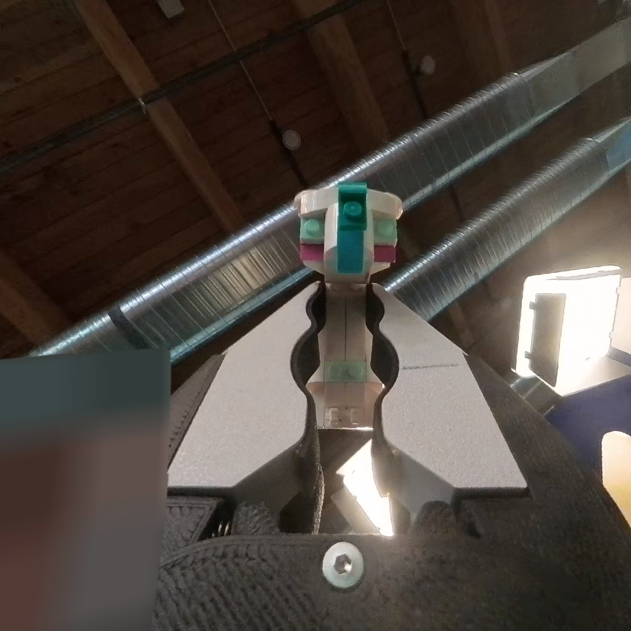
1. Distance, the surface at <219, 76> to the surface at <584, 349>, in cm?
265 centimetres
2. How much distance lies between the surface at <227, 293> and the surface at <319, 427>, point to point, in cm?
203 centimetres
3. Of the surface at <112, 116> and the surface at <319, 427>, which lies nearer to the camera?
the surface at <319, 427>
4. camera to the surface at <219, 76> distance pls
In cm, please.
242 centimetres
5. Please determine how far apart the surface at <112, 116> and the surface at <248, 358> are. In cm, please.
232 centimetres
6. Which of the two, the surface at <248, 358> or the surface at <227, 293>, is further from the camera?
the surface at <227, 293>
